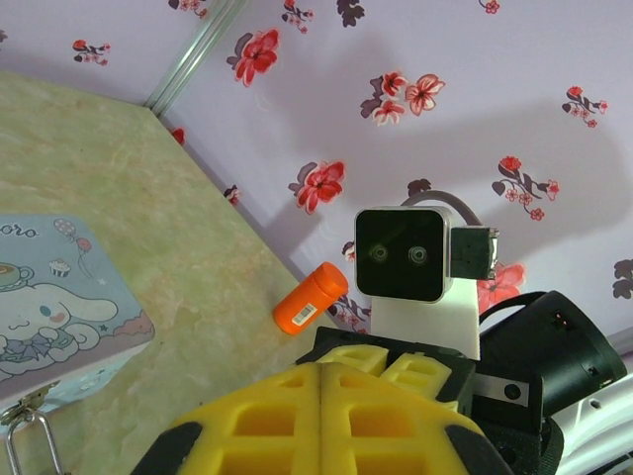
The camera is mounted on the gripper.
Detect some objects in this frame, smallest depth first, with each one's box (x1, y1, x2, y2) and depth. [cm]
1. light blue tin box: [0, 215, 154, 413]; 25.3 cm
2. orange bottle: [273, 262, 348, 335]; 52.8 cm

